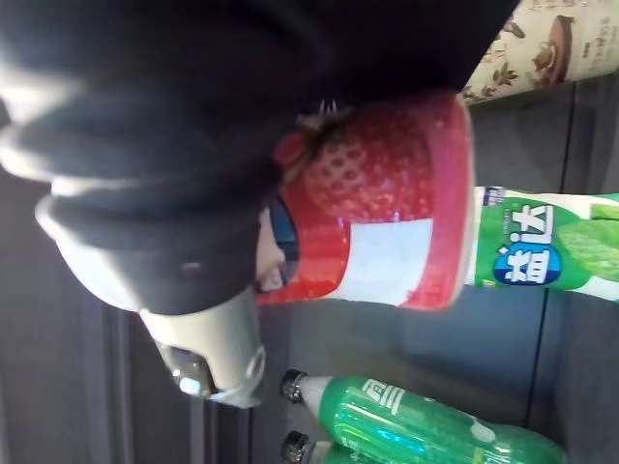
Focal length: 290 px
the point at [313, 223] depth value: 8.9 centimetres
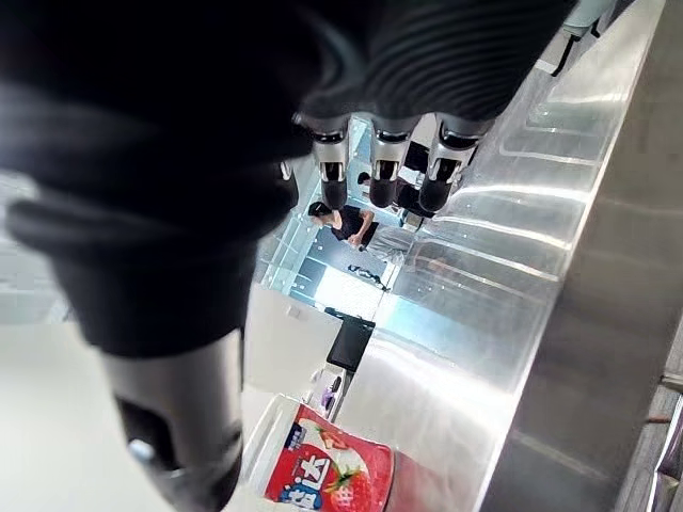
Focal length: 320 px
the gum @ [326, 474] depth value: 20.3 centimetres
